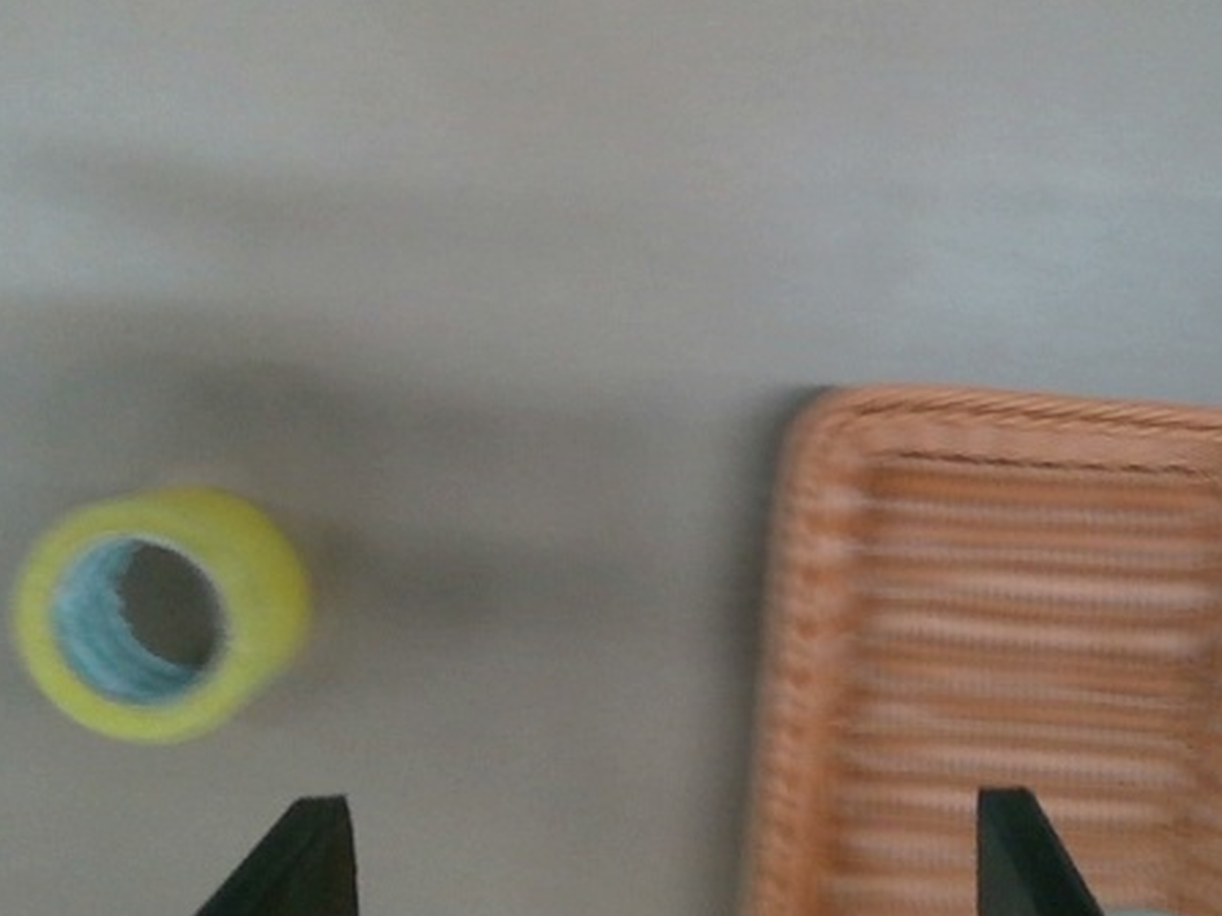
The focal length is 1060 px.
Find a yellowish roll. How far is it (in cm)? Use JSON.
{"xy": [83, 652], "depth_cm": 46.6}
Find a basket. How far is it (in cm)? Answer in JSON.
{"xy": [1078, 600], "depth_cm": 49.8}
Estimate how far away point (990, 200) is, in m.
0.486
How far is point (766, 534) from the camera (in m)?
0.500
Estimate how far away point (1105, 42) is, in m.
0.479
